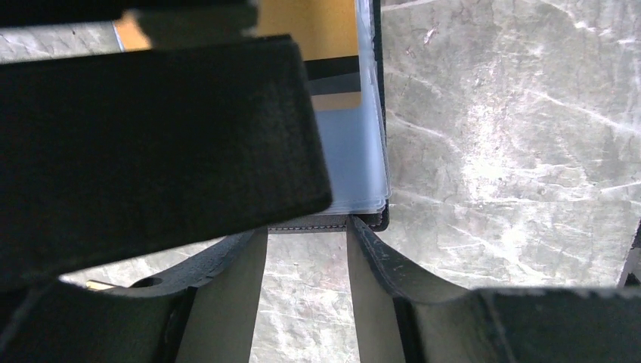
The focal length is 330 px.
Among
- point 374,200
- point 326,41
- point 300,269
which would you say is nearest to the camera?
point 326,41

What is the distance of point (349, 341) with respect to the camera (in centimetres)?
18.8

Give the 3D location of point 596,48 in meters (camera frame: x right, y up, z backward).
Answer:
(0.096, 0.047, -0.112)

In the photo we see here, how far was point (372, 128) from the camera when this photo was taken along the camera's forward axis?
126 millimetres

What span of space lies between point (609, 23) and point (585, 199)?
0.220 feet

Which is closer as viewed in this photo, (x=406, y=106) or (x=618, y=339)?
(x=618, y=339)

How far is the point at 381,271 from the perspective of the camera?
0.277 ft

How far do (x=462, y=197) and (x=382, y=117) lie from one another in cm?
5.2

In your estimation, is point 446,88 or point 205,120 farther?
point 446,88

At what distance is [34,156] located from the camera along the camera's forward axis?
31 mm

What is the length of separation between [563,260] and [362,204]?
9.8 centimetres

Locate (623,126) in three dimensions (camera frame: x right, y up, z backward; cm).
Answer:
(11.4, 2.1, -12.2)

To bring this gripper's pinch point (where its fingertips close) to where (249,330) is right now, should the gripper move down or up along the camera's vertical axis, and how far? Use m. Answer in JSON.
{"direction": "down", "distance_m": 0.035}

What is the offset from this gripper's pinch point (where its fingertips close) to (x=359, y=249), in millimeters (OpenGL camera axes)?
(19, -5, 40)

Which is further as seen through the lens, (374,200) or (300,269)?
(300,269)

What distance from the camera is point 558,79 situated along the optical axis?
11.8 centimetres

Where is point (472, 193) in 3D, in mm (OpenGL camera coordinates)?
(66, -5, -141)

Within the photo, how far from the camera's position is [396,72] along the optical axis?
12.5cm

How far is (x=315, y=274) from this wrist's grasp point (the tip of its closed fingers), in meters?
0.037

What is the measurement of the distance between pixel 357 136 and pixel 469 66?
4.9 centimetres

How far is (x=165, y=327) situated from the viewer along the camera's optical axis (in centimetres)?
5.5

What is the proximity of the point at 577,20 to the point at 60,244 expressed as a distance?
0.494ft

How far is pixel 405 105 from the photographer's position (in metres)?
0.129

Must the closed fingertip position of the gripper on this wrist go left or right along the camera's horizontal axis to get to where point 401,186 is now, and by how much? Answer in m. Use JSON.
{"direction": "right", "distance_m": 0.042}

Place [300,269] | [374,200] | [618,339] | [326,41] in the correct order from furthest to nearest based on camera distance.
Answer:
1. [300,269]
2. [374,200]
3. [326,41]
4. [618,339]

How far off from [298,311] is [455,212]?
0.101 meters

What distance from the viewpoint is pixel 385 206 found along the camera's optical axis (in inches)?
5.78
